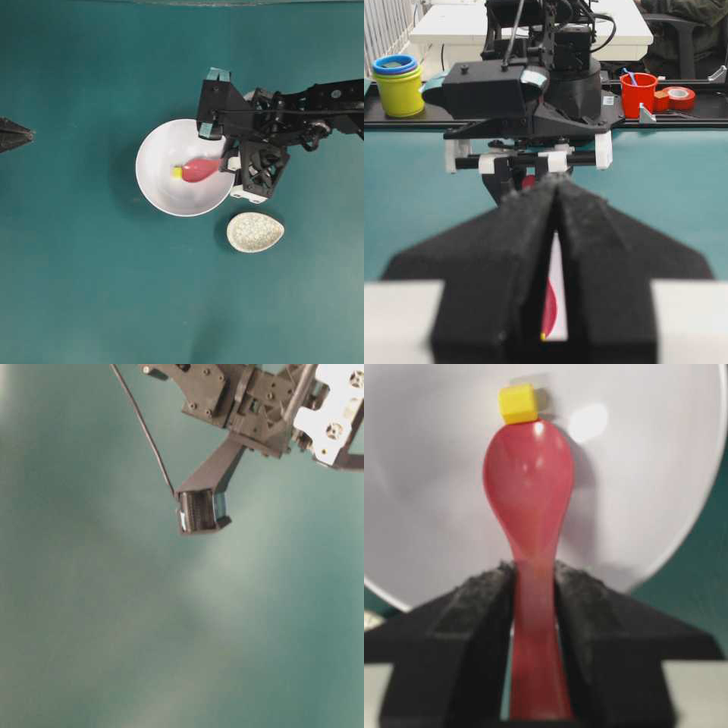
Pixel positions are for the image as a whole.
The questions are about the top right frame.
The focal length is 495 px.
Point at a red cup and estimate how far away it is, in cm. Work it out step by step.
Position in the image: (637, 94)
Endpoints: (621, 95), (654, 95)
Apparent span = 654 − 621 = 33 px
True span ≈ 5.6 cm
Distance = focal length × true span ÷ apparent span = 495 × 5.6 ÷ 33 = 84.0 cm
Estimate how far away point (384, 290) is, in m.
0.060
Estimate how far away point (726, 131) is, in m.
0.809
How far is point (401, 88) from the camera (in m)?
0.833
